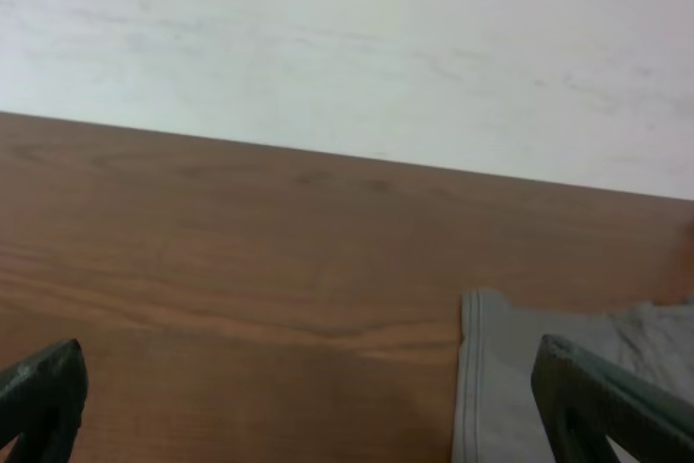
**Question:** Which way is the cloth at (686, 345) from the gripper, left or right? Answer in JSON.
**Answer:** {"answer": "right"}

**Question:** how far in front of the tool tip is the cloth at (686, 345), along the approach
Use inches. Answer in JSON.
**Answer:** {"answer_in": 6.6}

